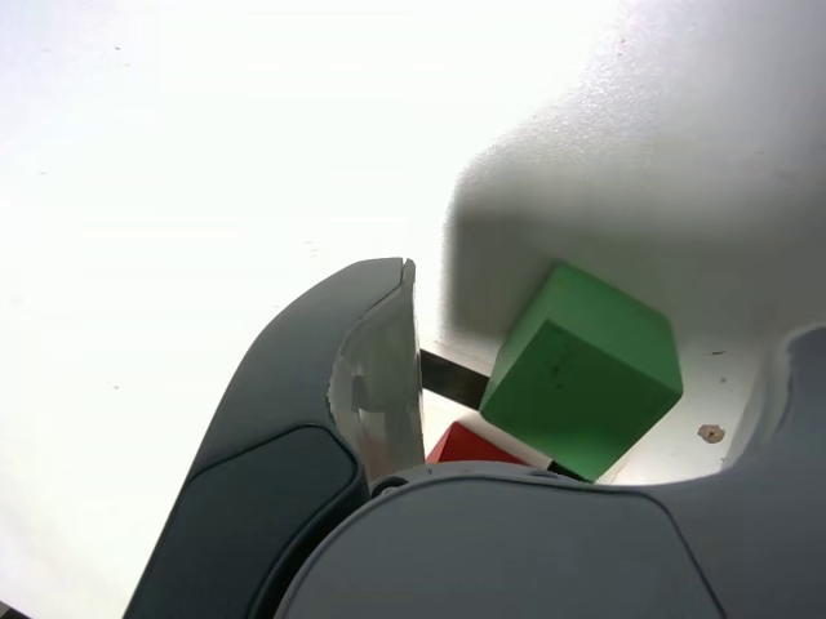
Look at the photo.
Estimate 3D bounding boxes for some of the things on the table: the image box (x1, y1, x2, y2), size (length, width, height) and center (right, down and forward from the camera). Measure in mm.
- green cube: [481, 263, 683, 480]; [41, 39, 41]; [49, 15, 152] mm

